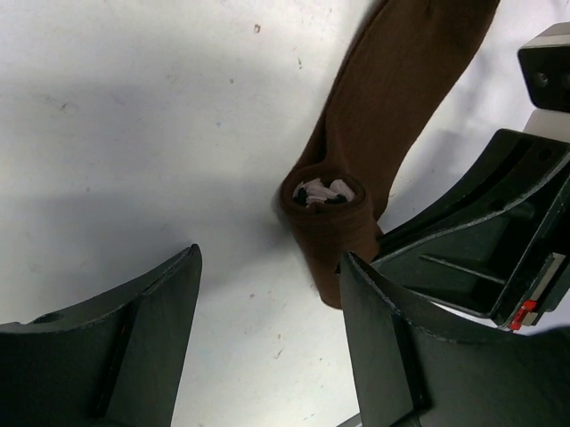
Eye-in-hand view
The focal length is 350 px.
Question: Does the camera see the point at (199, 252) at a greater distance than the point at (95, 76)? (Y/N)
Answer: Y

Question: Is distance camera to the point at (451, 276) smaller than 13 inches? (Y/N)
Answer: Y

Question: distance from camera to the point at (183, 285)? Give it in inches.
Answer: about 4.9 inches

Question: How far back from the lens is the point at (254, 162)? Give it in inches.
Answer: about 6.2 inches

